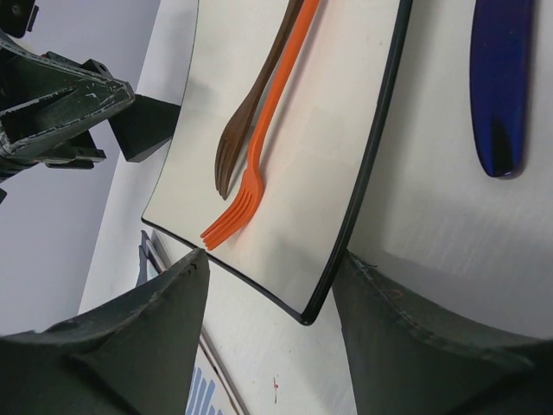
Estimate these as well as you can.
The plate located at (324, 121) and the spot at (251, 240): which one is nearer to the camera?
The plate located at (324, 121), it seems.

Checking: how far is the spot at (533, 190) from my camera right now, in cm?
Roughly 10.0 cm from the viewpoint.

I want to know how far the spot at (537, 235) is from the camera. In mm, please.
It's 97 mm away.

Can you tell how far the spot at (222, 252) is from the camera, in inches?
Close to 8.6 in.

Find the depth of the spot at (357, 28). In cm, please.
Maybe 15.7 cm.

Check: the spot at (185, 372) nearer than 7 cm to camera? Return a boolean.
false

